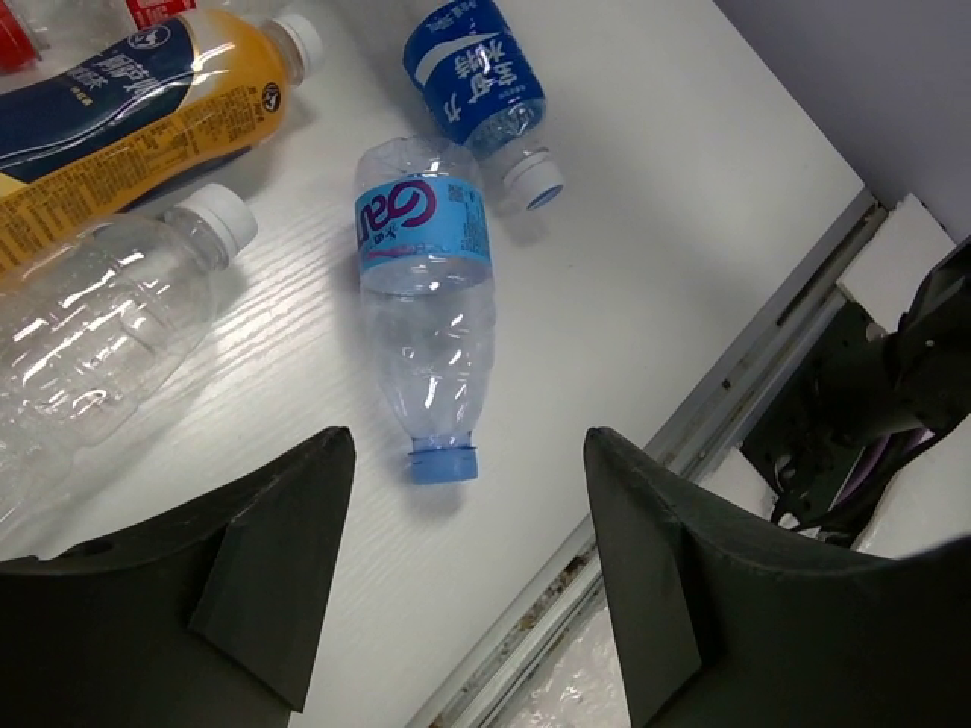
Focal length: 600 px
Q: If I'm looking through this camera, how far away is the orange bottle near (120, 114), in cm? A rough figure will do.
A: Seen from the camera, the orange bottle near (120, 114) lies at a depth of 23 cm.
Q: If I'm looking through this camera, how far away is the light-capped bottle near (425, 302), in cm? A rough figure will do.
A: Seen from the camera, the light-capped bottle near (425, 302) lies at a depth of 27 cm.
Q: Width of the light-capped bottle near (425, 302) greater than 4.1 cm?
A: yes
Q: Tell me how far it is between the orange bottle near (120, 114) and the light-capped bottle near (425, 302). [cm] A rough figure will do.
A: A straight line from the orange bottle near (120, 114) to the light-capped bottle near (425, 302) would be 14 cm long.
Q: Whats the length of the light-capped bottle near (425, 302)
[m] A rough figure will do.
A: Measured along its longest side, the light-capped bottle near (425, 302) is about 0.16 m.
